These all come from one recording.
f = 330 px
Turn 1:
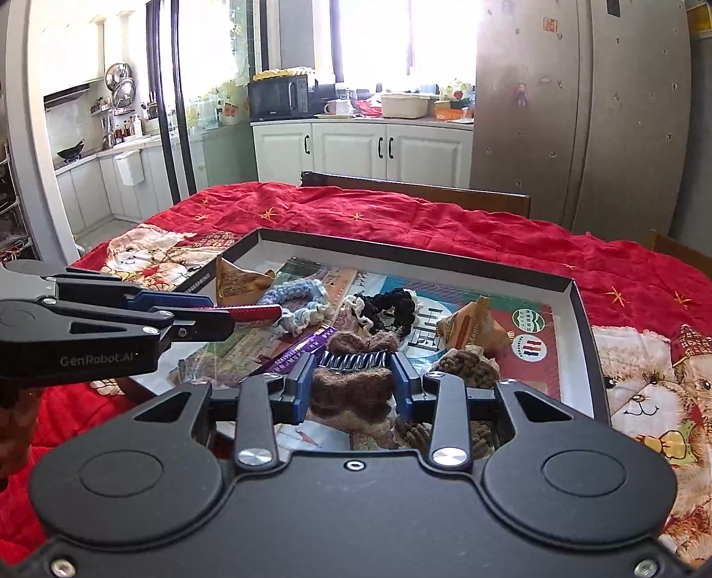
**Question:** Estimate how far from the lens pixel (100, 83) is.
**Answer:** ~240.5 centimetres

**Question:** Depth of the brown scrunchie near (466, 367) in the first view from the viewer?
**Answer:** ~18.7 centimetres

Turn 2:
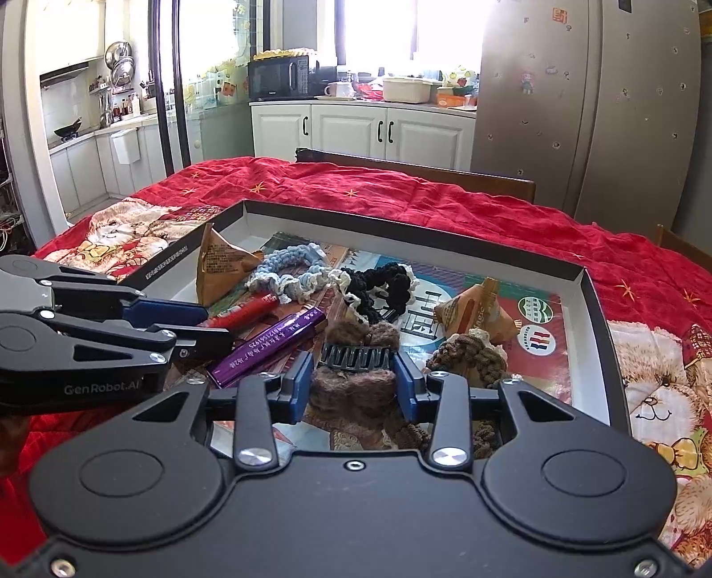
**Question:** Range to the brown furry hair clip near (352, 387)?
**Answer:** ~14.4 centimetres

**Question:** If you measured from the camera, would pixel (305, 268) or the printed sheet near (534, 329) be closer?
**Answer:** The printed sheet near (534, 329)

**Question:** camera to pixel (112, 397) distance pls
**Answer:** ~9.5 centimetres

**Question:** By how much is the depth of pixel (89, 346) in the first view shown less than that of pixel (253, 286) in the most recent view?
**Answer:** 13.3 centimetres

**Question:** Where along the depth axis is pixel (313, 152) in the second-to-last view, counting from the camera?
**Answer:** ~182.0 centimetres

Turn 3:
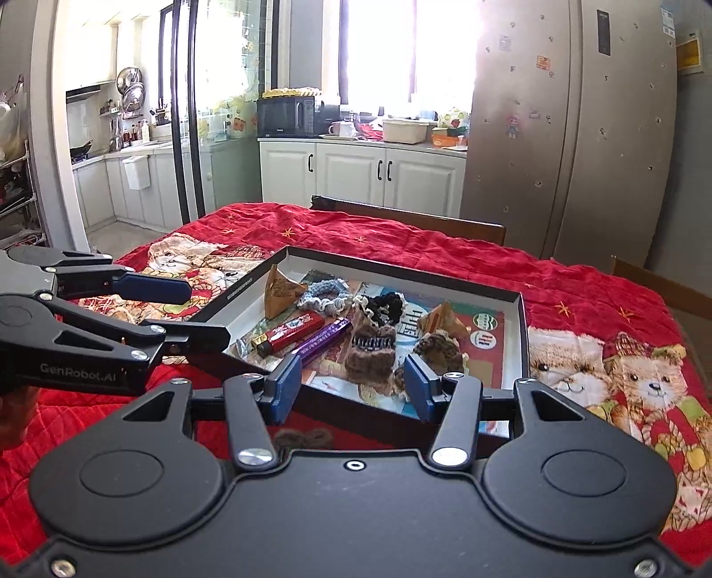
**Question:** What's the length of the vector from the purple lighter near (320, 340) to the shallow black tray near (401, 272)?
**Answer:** ~14.6 centimetres

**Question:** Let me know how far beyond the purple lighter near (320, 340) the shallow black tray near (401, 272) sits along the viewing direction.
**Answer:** ~9.1 centimetres

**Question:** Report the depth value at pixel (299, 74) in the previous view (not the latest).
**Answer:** ~159.2 centimetres

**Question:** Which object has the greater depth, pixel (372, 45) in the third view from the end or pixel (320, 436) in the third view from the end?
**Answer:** Pixel (372, 45) in the third view from the end

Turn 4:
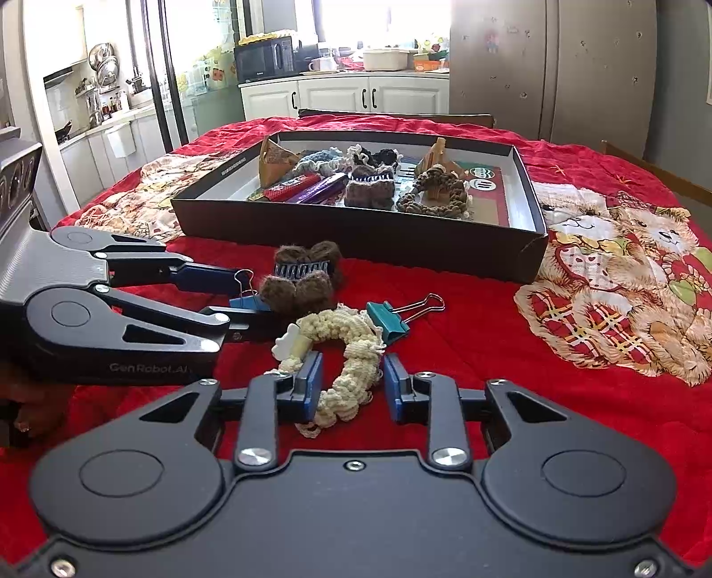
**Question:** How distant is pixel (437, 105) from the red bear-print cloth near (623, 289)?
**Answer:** ~163.7 centimetres

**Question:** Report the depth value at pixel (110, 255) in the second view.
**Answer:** ~31.0 centimetres

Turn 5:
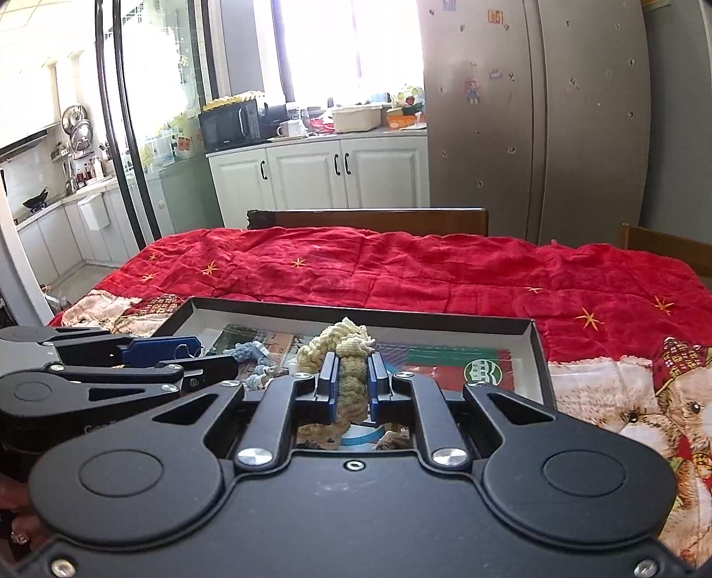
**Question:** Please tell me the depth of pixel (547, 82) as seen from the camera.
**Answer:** ~85.5 centimetres

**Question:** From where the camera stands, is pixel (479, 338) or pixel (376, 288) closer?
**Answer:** Pixel (479, 338)

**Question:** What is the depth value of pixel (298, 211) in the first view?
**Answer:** ~47.0 centimetres

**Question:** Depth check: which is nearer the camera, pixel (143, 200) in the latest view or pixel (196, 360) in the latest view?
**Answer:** Pixel (196, 360) in the latest view

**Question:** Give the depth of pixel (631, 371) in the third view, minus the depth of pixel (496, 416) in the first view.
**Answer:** 19.7 centimetres

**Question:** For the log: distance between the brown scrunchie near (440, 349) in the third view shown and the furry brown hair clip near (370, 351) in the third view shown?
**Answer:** ~6.6 centimetres

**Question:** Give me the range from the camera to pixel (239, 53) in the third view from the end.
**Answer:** ~179.9 centimetres

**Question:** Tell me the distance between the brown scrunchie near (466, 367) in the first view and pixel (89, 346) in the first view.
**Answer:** ~19.3 centimetres

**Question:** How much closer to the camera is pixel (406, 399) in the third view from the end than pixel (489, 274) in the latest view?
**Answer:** 9.2 centimetres

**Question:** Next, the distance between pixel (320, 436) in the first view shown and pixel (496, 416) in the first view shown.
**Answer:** ~12.6 centimetres

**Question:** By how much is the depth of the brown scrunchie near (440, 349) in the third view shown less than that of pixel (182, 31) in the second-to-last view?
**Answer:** 111.0 centimetres

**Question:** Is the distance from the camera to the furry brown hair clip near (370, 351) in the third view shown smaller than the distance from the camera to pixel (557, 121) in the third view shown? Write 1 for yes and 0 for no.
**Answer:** 1

